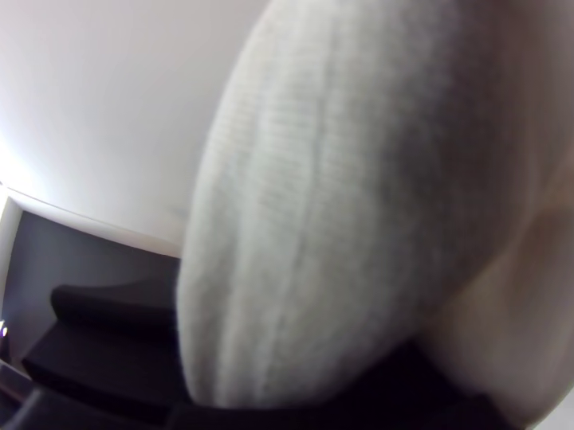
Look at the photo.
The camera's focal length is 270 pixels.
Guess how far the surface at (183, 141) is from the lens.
About 19.4 inches.
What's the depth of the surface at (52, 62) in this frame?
About 11.2 inches.
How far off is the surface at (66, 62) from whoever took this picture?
About 11.4 inches.
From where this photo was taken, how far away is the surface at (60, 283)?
About 53.6 inches.
